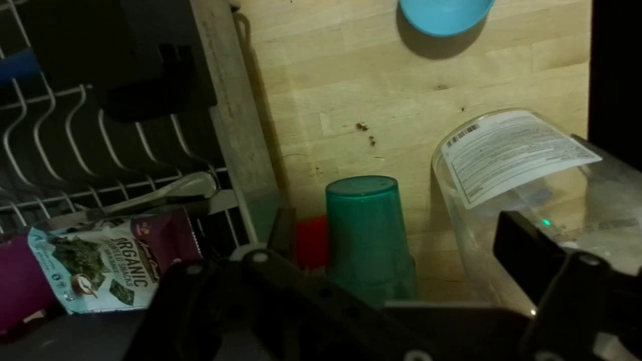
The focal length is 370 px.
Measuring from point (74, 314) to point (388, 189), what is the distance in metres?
0.332

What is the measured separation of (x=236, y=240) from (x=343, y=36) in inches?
8.03

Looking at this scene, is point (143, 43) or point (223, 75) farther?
point (223, 75)

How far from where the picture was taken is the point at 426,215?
0.367 m

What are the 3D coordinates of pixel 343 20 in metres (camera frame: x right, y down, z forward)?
(0.017, -0.137, 0.310)

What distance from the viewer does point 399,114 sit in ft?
1.092

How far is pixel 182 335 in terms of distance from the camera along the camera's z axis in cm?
8.2

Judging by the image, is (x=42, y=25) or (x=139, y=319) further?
(x=139, y=319)

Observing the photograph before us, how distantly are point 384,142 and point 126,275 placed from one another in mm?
256

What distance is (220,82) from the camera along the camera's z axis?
0.233 meters

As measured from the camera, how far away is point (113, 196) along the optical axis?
0.339 meters

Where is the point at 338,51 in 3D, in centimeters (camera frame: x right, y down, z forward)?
(1.3, -11.3, 32.0)

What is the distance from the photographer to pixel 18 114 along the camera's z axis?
0.322 metres

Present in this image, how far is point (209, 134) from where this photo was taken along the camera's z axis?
28.1 centimetres

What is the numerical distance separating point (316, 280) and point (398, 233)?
0.230 metres

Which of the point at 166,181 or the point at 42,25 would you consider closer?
the point at 42,25

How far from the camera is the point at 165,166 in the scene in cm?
29.9

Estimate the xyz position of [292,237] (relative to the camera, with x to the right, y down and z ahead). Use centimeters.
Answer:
(-1.2, 2.1, 14.0)

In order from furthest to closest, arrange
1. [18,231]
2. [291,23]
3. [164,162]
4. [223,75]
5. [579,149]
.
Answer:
[18,231]
[291,23]
[164,162]
[223,75]
[579,149]

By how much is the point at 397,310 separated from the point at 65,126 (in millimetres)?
314

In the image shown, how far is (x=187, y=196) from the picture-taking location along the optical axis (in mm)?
323

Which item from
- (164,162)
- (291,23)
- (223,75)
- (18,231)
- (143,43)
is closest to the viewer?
(143,43)

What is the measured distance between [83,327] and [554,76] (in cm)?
47.2
